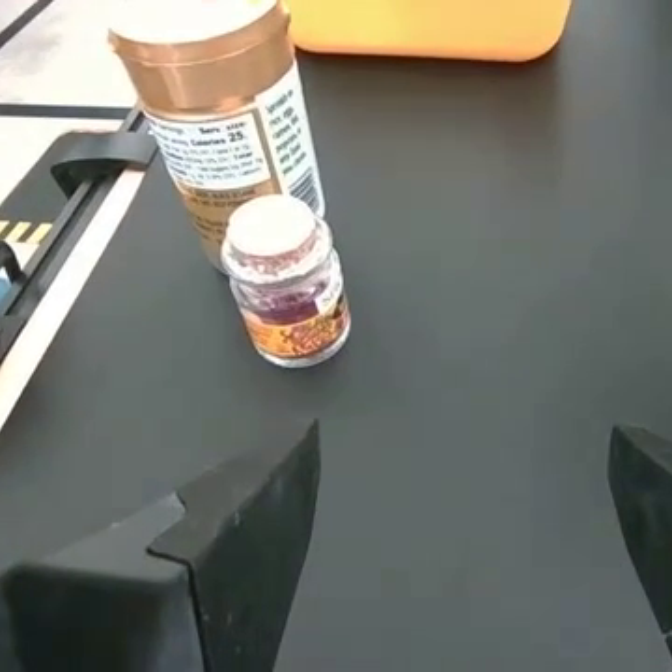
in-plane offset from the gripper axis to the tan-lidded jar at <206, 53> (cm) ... 7.6 to the left and 7.3 up
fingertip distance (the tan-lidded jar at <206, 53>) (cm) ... 15.5
